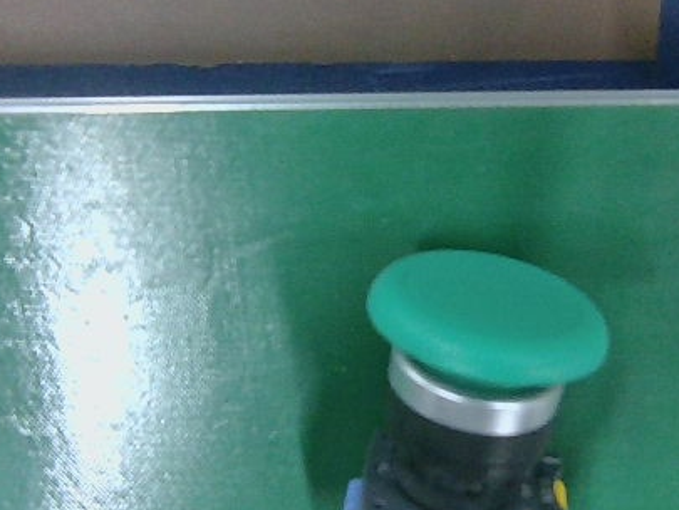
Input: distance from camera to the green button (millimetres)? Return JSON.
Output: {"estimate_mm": 131}
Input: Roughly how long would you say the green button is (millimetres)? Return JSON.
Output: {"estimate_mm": 42}
